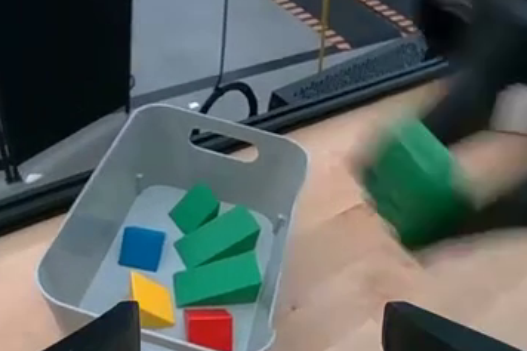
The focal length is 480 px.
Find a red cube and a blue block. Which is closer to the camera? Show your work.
Red cube: at (209, 332), depth ~ 33.3 cm
Blue block: at (141, 249), depth ~ 37.4 cm
Depths: 33.3 < 37.4
Closer to the camera: red cube
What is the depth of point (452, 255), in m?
0.430
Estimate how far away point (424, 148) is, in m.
0.160
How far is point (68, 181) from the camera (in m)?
0.393
